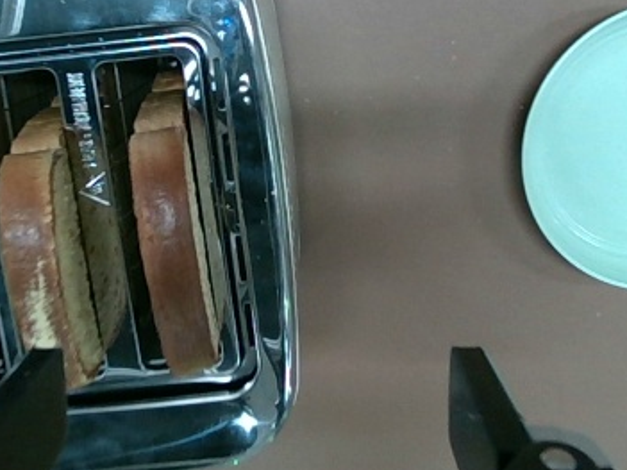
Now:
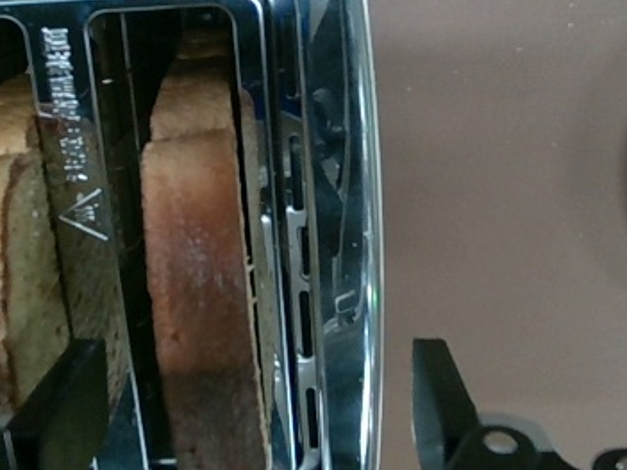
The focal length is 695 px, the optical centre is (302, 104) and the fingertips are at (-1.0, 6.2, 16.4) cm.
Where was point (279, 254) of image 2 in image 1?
[220, 211]
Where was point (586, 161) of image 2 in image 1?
[476, 162]
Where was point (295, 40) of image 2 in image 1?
[221, 73]
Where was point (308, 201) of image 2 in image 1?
[235, 174]
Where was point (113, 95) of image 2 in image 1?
[111, 116]
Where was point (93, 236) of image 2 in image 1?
[101, 204]
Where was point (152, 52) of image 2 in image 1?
[135, 88]
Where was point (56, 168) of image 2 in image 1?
[76, 162]
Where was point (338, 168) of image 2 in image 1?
[252, 151]
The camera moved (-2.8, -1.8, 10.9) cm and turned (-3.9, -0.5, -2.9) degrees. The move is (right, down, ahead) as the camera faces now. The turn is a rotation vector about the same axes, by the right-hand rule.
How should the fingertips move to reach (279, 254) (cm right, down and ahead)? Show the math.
In image 1: (220, 211)
Lens distortion: small
Corrected for the turn = (220, 211) rotated by (3.9, 0.5, 2.9) degrees = (223, 159)
Disparity in y = 159 - 254 = -95 px
Pixels from centre = 159 - 104 = 55 px
Depth = (focal length * move down - pixels from centre * move ahead) / disparity = (695 * (-1.8) - 55 * 10.9) / (-95) = (-1251 - 599.5) / (-95) = -1850.5 / (-95) = 19.5 cm
Right of the camera = (x - centre x) * depth / focal length = (279 - 302) * 19.5 / 695 = -0.6 cm
Down from the camera = (y - centre y) * depth / focal length = (254 - 104) * 19.5 / 695 = 4.2 cm
From the fingertips = (right, down, depth) - fingertips = (-0.6, 4.2, 19.5) - (-1.0, 6.2, 16.4) = (0.4, -2.0, 3.1) cm
If I closed now, would that point be between the fingertips? no
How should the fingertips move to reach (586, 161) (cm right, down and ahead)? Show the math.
In image 1: (476, 162)
Lens distortion: small
Corrected for the turn = (476, 162) rotated by (3.9, 0.5, 2.9) degrees = (480, 124)
Disparity in x = 480 - 586 = -106 px
Pixels from centre = 480 - 302 = 178 px
Depth = (focal length * move right - pixels from centre * move ahead) / disparity = (695 * (-2.8) - 178 * 10.9) / (-106) = (-1946 - 1940.2) / (-106) = -3886.2 / (-106) = 36.7 cm
Right of the camera = (x - centre x) * depth / focal length = (586 - 302) * 36.7 / 695 = 15.0 cm
Down from the camera = (y - centre y) * depth / focal length = (161 - 104) * 36.7 / 695 = 3.0 cm
From the fingertips = (right, down, depth) - fingertips = (15.0, 3.0, 36.7) - (-1.0, 6.2, 16.4) = (16.0, -3.2, 20.3) cm
If I closed now, would that point be between the fingertips? no
